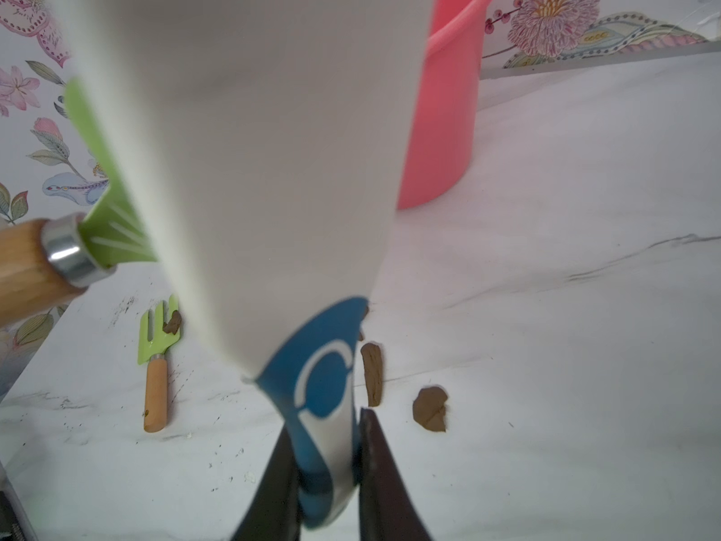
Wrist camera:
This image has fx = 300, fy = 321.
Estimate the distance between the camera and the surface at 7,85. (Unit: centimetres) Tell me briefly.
Around 42.7 centimetres.
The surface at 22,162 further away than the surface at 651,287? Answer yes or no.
Yes.
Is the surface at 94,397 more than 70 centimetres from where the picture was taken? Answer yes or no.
No.
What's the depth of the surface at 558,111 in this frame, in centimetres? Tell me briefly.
Around 37.6 centimetres.
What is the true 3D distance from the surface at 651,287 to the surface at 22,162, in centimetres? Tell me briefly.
I'd say 86.8 centimetres.
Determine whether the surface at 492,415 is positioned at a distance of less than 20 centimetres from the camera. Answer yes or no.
No.
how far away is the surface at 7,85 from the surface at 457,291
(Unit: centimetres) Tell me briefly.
Roughly 75.5 centimetres.
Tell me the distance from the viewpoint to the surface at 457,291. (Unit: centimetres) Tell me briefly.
Looks like 31.4 centimetres.
